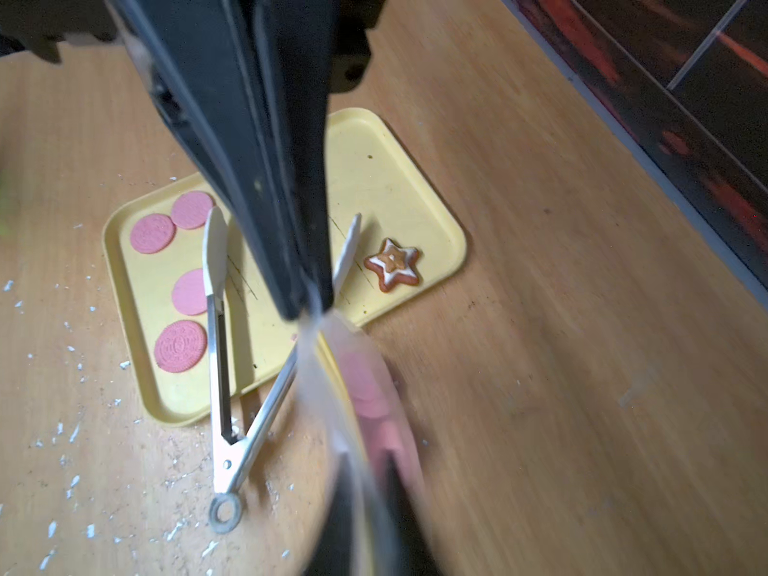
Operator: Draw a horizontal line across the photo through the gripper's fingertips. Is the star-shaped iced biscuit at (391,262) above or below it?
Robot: Above
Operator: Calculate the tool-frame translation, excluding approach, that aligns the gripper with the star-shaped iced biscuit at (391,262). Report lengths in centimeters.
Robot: 2.6 cm right; 2.6 cm down
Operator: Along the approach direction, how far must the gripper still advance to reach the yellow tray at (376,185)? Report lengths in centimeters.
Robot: About 28.7 cm
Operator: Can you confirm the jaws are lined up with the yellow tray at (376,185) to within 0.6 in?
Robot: No
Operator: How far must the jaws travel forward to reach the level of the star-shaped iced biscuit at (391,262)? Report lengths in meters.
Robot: About 0.207 m
